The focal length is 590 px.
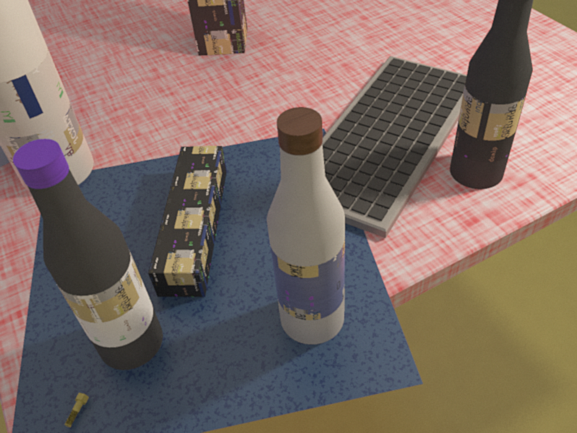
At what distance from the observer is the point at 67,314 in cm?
57.2

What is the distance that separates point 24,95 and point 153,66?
11.63 inches

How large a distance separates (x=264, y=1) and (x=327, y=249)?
66.6 centimetres

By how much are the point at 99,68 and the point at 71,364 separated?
1.624 feet

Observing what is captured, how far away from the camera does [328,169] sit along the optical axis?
66.3 centimetres

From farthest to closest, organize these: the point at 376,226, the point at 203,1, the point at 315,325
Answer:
1. the point at 203,1
2. the point at 376,226
3. the point at 315,325

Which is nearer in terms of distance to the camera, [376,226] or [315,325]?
[315,325]

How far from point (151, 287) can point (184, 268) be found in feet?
0.19

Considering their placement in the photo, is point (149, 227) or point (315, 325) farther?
point (149, 227)

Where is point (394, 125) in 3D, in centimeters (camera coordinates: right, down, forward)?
(12.8, -10.9, 70.8)

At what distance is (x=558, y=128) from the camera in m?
0.71

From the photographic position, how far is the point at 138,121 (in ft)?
2.55

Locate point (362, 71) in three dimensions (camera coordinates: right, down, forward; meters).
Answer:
(0.104, -0.203, 0.820)

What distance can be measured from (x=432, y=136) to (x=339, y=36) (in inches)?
11.11

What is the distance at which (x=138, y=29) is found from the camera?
0.94 meters

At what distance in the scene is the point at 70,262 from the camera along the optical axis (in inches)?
16.52

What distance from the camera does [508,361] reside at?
142.2 centimetres

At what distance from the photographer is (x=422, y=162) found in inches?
26.21

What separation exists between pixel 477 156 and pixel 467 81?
0.273 ft

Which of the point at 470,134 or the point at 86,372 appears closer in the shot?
the point at 86,372

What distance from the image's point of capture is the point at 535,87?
2.523 feet

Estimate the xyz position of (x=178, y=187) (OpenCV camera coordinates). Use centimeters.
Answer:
(-11.8, -3.0, 62.6)

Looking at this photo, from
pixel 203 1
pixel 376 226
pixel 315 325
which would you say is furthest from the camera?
pixel 203 1
